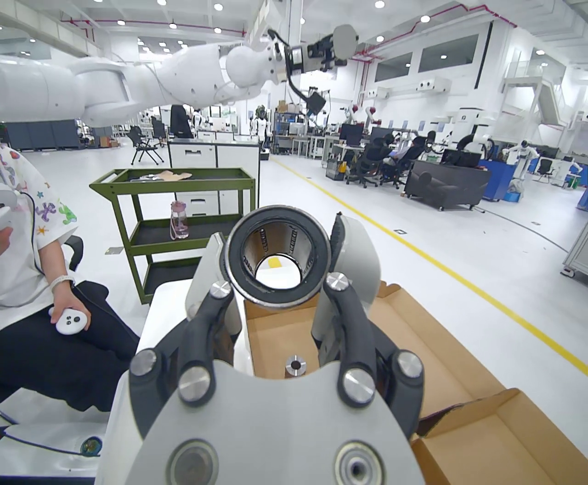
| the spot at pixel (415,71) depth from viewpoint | 5.12 m |
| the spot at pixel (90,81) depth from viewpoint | 0.37 m |
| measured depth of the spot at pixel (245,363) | 0.35 m |
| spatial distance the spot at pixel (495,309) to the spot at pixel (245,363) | 1.79 m |
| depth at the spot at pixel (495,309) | 1.36 m |
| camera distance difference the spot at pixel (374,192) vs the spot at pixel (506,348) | 2.57 m |
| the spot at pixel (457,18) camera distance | 4.06 m |
